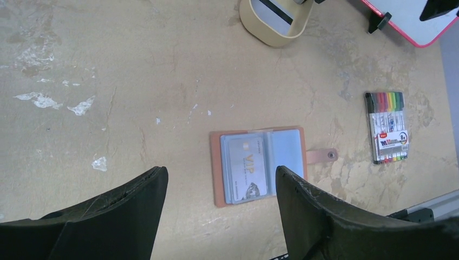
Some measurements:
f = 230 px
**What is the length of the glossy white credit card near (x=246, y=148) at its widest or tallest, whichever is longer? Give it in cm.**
8.5

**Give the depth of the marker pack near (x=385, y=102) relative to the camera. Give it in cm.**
45.6

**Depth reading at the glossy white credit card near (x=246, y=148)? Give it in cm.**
33.7

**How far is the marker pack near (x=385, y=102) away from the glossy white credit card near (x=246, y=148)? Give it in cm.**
31.7

